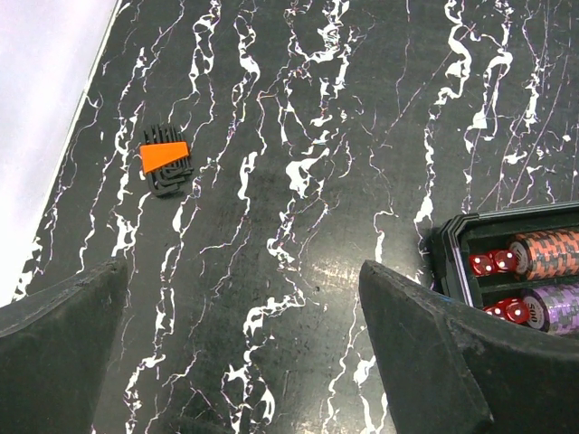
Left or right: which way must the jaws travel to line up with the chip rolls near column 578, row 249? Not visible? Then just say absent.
Right.

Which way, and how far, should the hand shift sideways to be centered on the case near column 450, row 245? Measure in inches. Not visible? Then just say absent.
Right by 6.6 in.

